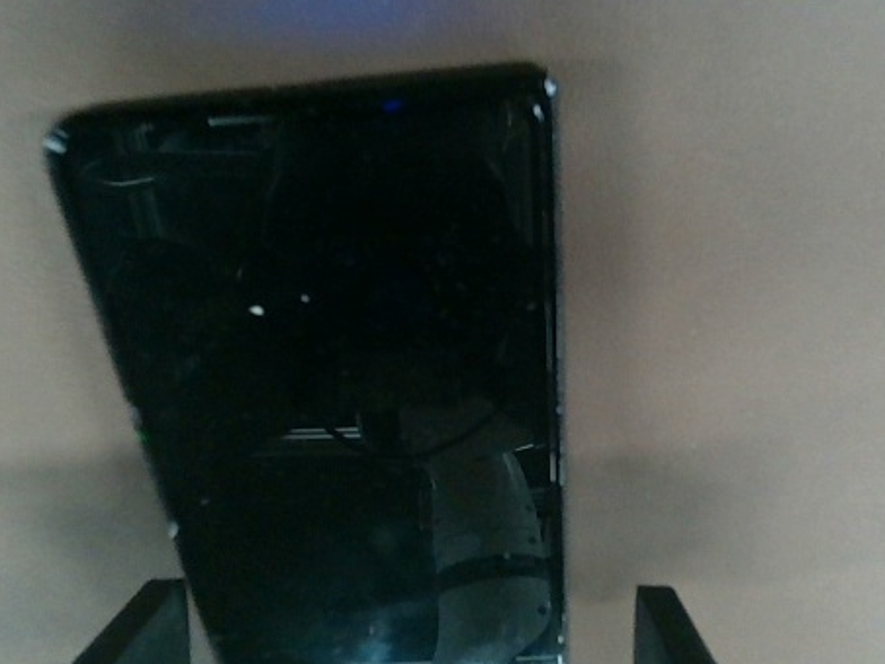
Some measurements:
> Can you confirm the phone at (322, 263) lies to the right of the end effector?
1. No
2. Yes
1
